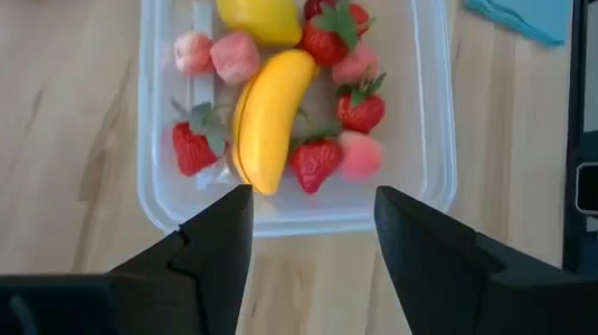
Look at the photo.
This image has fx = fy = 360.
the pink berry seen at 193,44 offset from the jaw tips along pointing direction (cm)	12.0
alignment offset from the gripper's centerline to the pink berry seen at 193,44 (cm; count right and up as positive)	-6.2, 3.5
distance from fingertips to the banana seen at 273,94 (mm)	115
